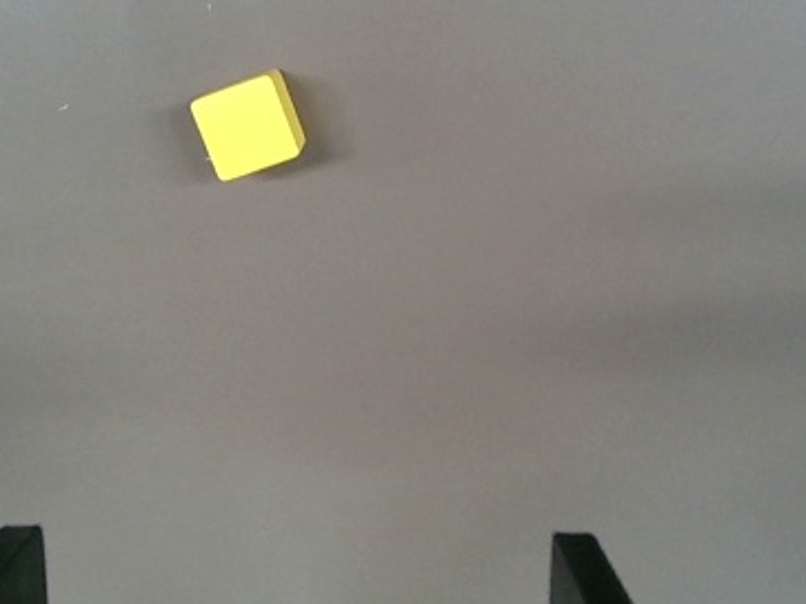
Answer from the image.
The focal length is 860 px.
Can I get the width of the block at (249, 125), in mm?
The block at (249, 125): about 57 mm.
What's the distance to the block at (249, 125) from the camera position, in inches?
19.3 in or so.
